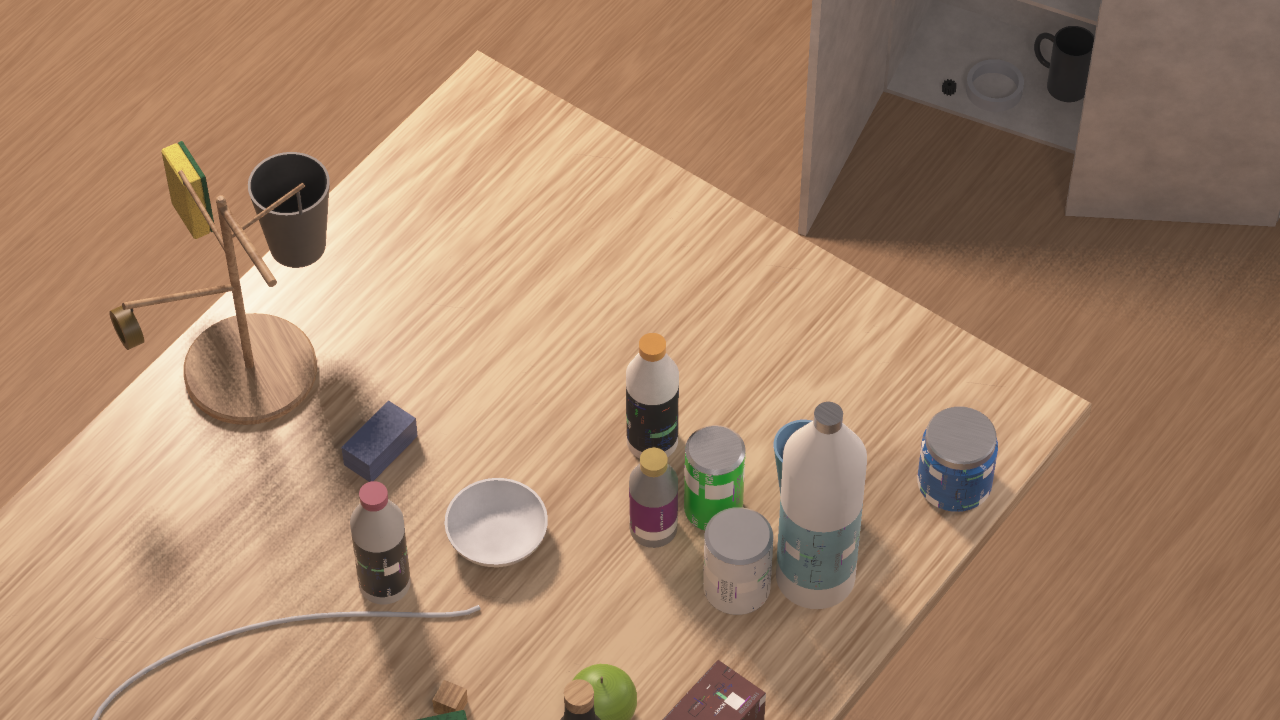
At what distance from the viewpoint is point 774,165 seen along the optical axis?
503.5 centimetres

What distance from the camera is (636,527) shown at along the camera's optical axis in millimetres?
3472

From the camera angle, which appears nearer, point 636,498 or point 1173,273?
point 636,498

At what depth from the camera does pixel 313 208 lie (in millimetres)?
3474

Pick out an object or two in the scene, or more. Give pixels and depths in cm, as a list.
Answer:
- bottle (820, 510): 328.5 cm
- cube (449, 698): 334.7 cm

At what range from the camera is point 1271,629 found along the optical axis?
4522 millimetres

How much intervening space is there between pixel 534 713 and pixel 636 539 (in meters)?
0.244

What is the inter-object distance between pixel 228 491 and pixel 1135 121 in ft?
5.939

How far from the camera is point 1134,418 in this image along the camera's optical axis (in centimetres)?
474.1

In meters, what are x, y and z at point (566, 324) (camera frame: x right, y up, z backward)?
(-0.086, 0.042, -3.674)

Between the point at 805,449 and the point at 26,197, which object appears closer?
the point at 805,449

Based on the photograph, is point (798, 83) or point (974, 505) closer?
point (974, 505)

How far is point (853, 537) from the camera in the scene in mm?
3357

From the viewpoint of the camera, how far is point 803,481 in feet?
10.690

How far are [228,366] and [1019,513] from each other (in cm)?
147.0

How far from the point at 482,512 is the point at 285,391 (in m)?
0.281

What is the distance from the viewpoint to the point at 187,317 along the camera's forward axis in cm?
485.8

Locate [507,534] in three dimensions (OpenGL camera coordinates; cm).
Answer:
(-14.8, -19.5, -349.7)
